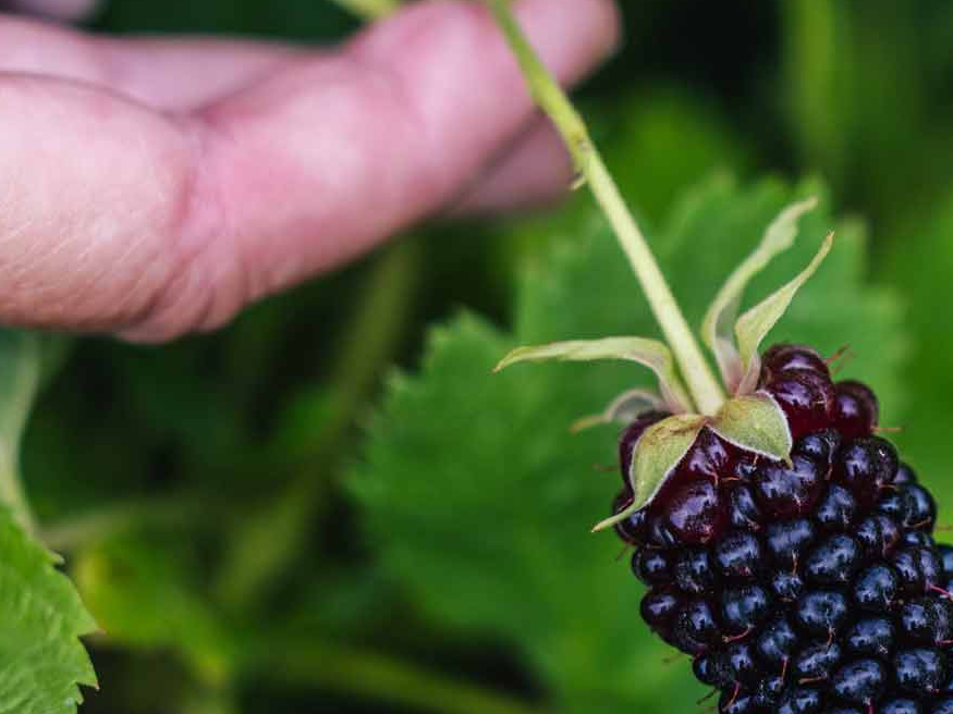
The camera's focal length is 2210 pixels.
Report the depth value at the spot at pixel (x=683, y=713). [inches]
7.8
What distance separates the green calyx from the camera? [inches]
6.1
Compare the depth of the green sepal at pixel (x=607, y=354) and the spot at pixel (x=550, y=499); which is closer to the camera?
green sepal at pixel (x=607, y=354)
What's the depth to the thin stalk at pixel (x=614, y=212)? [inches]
6.0
